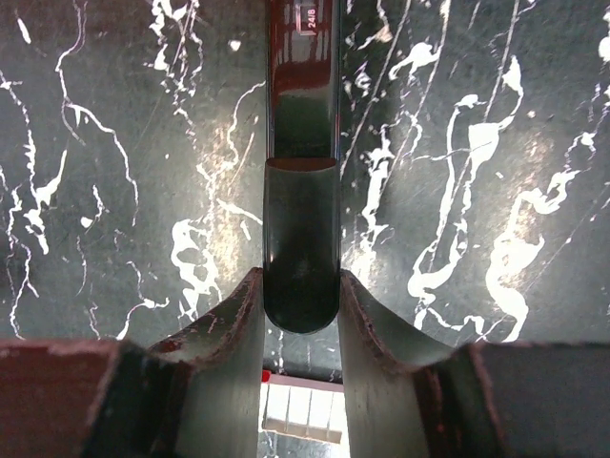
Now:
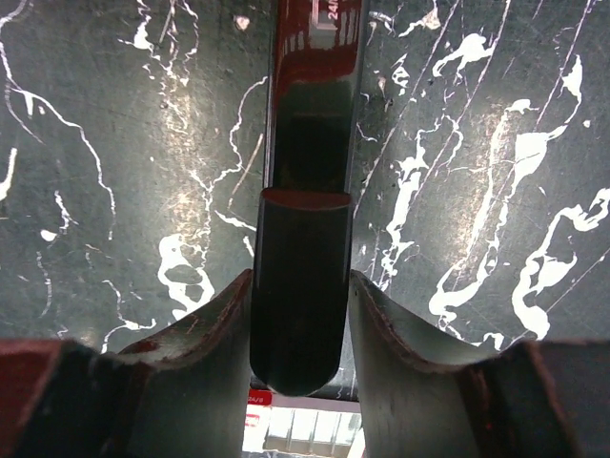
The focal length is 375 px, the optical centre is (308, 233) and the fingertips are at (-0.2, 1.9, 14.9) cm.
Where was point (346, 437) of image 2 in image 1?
[338, 422]
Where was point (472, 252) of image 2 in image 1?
[442, 235]
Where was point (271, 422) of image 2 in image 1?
[268, 399]
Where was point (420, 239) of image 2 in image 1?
[394, 223]
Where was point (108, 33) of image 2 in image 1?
[136, 59]
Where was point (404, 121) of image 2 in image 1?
[369, 118]
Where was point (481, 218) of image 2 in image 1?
[447, 202]
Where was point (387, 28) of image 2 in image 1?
[348, 43]
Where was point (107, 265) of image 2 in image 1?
[130, 248]
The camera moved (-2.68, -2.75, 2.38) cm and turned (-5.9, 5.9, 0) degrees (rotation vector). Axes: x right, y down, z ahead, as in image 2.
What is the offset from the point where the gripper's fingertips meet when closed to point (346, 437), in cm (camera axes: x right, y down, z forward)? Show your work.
Match in image 1: (338, 422)
Lens distortion: small
Corrected for the turn = (338, 422) rotated by (5.9, -5.9, 0) degrees = (299, 375)
Disparity in y = 375 - 437 = -62 px
Pixels from centre = 375 - 233 = 142 px
Depth = (focal length · move down - pixels from centre · move ahead) / disparity = (375 · (-2.75) - 142 · 2.38) / (-62) = (-1031.25 - 337.96) / (-62) = -1369.21 / (-62) = 22.1 cm
Right of the camera ≈ 2.2 cm
Down from the camera ≈ 12.2 cm
From the fingertips = (right, down, depth) - fingertips = (2.2, 12.2, 22.1) - (-0.2, 1.9, 14.9) = (2.4, 10.3, 7.2) cm
Between the fingers? no
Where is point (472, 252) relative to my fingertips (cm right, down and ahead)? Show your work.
Match in image 1: (442, 235)
Lens distortion: small
Corrected for the turn = (442, 235) rotated by (5.9, -5.9, 0) degrees = (400, 197)
Disparity in x = 400 - 472 = -72 px
Pixels from centre = 400 - 308 = 92 px
Depth = (focal length · move right - pixels from centre · move ahead) / disparity = (375 · (-2.68) - 92 · 2.38) / (-72) = (-1005 - 218.96) / (-72) = -1223.96 / (-72) = 17.0 cm
Right of the camera = (x - centre x) · depth / focal length = (472 - 308) · 17.0 / 375 = 7.4 cm
Down from the camera = (y - centre y) · depth / focal length = (252 - 233) · 17.0 / 375 = 0.9 cm
From the fingertips = (right, down, depth) - fingertips = (7.4, 0.9, 17.0) - (-0.2, 1.9, 14.9) = (7.6, -1.0, 2.1) cm
Between the fingers? no
